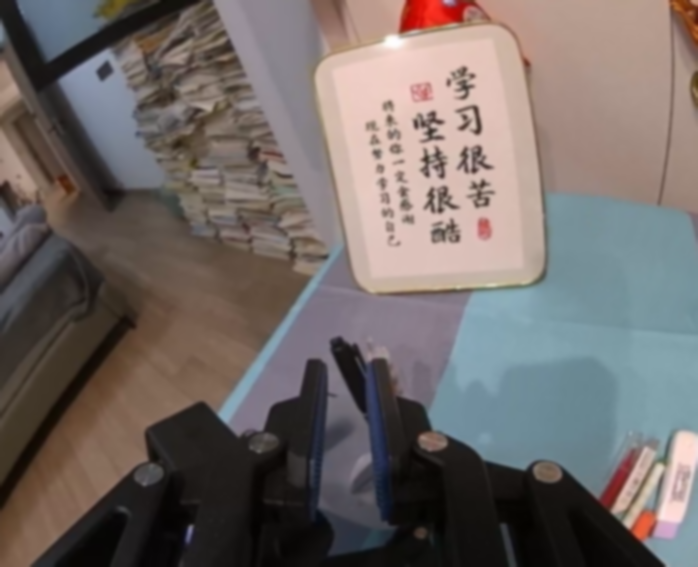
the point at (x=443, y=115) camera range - 11.5in
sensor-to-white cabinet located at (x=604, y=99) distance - 16.1in
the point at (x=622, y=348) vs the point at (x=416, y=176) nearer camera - the point at (x=622, y=348)
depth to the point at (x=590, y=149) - 19.0in
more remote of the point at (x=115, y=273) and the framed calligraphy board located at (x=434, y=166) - the point at (x=115, y=273)
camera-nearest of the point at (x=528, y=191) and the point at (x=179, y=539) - the point at (x=179, y=539)
